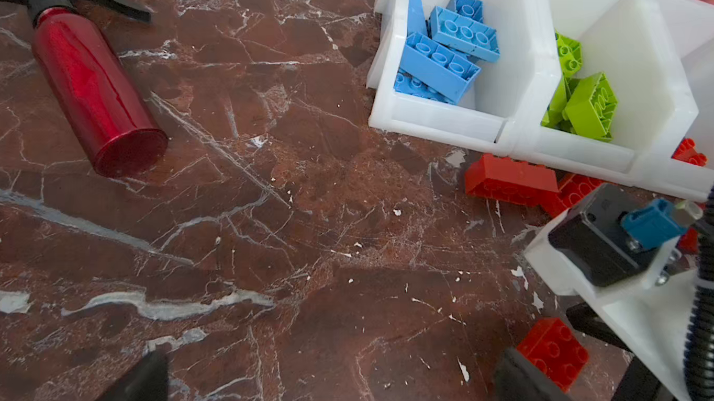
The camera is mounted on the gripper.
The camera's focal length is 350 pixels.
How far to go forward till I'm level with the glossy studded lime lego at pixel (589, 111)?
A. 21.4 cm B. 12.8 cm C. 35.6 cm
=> A. 21.4 cm
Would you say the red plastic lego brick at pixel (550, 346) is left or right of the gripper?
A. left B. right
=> B. right
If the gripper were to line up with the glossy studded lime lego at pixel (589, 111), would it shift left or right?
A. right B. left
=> A. right
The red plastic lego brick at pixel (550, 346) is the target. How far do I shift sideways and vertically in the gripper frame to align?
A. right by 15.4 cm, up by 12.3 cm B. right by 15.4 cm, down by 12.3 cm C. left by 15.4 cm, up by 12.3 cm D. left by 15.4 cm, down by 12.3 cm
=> B. right by 15.4 cm, down by 12.3 cm
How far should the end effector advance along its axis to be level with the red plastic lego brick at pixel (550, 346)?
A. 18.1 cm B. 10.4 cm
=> B. 10.4 cm
